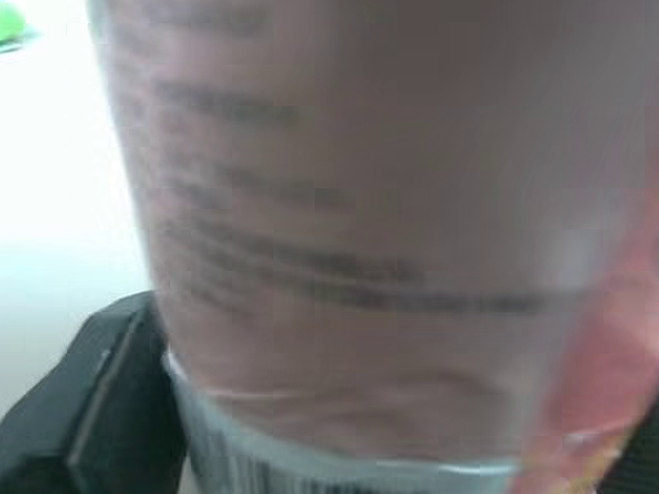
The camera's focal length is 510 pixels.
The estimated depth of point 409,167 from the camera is 4.5 centimetres.
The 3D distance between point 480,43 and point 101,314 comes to 5.9 centimetres.
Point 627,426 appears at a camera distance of 6.4 centimetres.
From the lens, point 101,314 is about 7.1 centimetres away.
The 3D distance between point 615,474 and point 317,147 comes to 6.5 centimetres.
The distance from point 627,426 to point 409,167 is 4.6 centimetres.
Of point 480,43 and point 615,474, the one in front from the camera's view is point 480,43.
